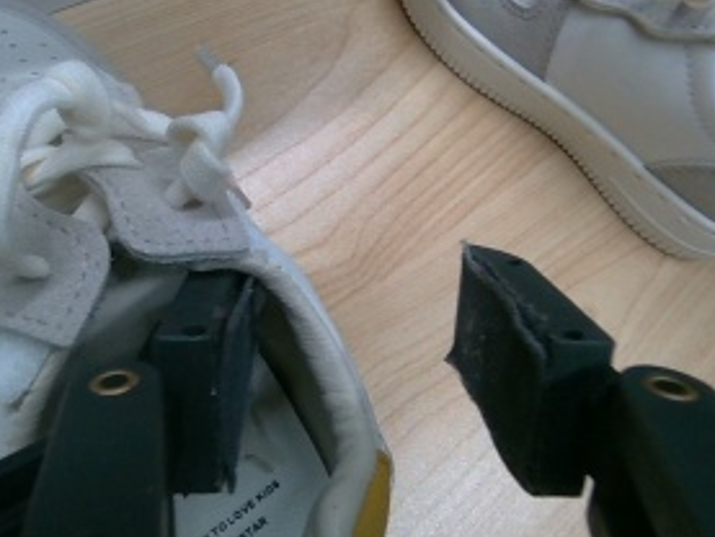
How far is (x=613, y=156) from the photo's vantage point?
0.189 meters

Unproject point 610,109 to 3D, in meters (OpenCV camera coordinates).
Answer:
(0.078, -0.049, 0.180)

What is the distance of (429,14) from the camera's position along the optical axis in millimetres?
196

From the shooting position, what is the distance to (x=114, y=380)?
65 millimetres

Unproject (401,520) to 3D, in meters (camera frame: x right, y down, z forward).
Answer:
(0.011, 0.064, 0.145)

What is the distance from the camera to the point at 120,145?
0.070m

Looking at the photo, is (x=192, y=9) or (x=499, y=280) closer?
(x=499, y=280)

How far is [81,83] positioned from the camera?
2.48 inches

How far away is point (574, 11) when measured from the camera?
172mm

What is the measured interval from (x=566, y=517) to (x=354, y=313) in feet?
0.263

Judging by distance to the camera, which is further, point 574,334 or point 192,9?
point 192,9

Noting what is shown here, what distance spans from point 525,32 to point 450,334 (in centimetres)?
9.9

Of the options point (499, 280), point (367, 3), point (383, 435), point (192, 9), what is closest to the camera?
point (499, 280)

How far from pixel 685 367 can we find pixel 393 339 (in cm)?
10.0

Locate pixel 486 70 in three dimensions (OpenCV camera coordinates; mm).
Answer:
(44, -68, 196)

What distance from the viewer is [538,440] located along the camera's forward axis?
7.8 cm

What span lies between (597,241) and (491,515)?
0.099 meters

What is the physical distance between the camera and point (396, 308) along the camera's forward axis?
166 millimetres

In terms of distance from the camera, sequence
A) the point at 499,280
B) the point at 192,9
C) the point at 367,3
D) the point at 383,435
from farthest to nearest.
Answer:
1. the point at 367,3
2. the point at 192,9
3. the point at 383,435
4. the point at 499,280

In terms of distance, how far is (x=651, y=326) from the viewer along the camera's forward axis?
0.635ft

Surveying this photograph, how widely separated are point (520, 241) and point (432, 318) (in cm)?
4.4

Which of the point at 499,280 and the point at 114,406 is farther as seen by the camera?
the point at 499,280

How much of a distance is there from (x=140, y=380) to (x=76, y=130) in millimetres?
33
